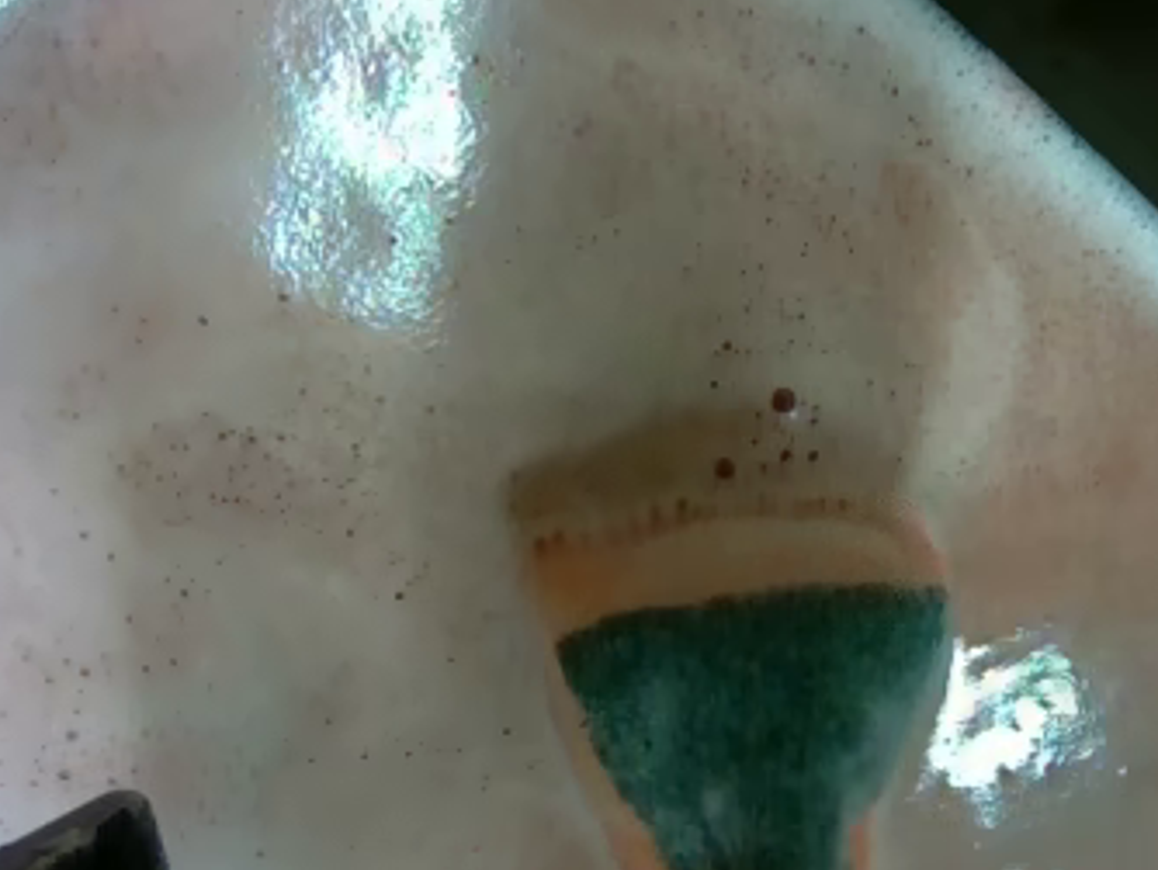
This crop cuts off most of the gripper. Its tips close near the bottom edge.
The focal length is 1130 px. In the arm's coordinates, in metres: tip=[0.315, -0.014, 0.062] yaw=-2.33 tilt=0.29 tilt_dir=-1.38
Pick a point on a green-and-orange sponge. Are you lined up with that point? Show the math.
Green-and-orange sponge: pixel (747, 691)
Spot straight below the gripper: (654, 711)
Gap right in the image ≈ 0.011 m
Gap up in the image ≈ 0.002 m
Image right, in the arm's axes = (cos(yaw), sin(yaw)) = (cos(-2.33), sin(-2.33)) = (-0.688, -0.725)
Image up, in the arm's axes = (-sin(yaw), cos(yaw)) = (0.725, -0.688)
Move = gap right × image right + gap up × image up = 0.011 × (-0.688, -0.725) + 0.002 × (0.725, -0.688) = (-0.006, -0.009) m
Goal = tip + move = (0.315, -0.014) + (-0.006, -0.009) = (0.309, -0.023) m
Length of the move = √((-0.006)² + (-0.009)²) = 0.011 m
Lined up (within 0.02 m)? 0.011 < 0.02, so yes
